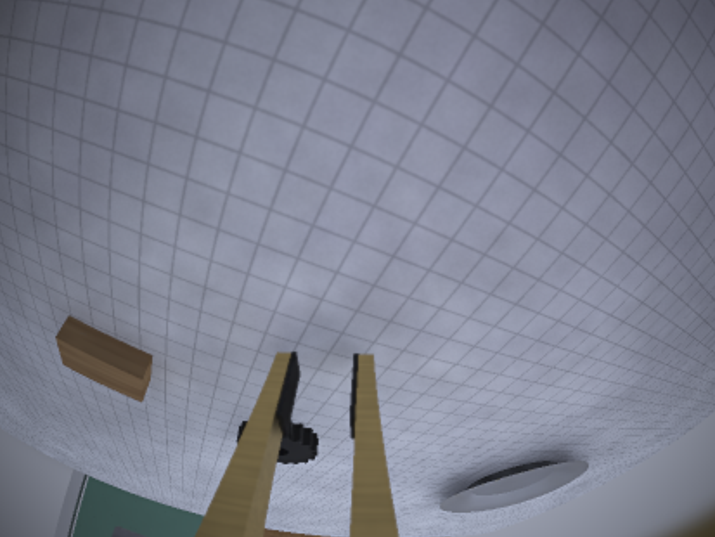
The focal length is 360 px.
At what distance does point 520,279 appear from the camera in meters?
0.12

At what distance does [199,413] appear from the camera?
18.3 centimetres

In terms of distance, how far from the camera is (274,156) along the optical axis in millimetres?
90

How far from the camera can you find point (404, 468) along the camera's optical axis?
0.775 feet

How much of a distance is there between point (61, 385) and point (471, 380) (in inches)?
10.47

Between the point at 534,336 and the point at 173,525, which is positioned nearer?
the point at 534,336

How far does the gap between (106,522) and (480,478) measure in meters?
1.47

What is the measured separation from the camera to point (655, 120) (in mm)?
77

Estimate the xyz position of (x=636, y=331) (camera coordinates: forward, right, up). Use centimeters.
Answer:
(14.2, 14.3, -3.4)

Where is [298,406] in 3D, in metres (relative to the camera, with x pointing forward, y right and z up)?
(0.171, -0.030, -0.070)

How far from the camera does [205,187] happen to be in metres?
0.10

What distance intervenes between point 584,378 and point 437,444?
0.330 feet

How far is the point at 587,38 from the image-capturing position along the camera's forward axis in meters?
0.07

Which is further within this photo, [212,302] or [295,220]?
[212,302]

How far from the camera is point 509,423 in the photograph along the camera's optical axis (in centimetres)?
19.4

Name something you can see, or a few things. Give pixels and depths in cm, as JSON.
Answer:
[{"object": "block", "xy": [104, 359], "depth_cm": 13.2}, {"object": "gear", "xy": [295, 442], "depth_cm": 17.7}, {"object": "plate", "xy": [515, 494], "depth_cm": 30.5}]

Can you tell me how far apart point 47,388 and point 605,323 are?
36.2 centimetres

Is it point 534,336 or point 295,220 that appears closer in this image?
point 295,220
